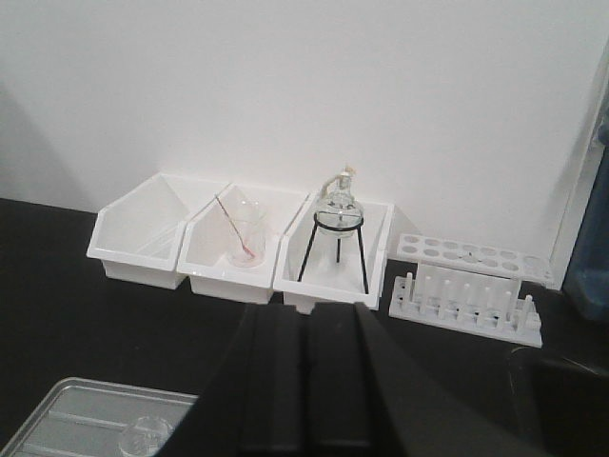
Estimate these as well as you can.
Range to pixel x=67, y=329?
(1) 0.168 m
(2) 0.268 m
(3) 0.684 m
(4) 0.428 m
3

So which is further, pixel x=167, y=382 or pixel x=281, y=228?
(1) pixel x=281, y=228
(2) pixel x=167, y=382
1

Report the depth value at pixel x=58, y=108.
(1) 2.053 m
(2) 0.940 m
2

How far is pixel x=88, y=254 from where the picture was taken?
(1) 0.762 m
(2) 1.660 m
1

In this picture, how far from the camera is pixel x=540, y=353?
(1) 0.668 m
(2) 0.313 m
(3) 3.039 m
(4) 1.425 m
1

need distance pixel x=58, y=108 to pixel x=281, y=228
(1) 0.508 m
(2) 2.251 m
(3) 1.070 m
1

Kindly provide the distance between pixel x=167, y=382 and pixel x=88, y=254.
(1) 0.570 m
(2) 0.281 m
2

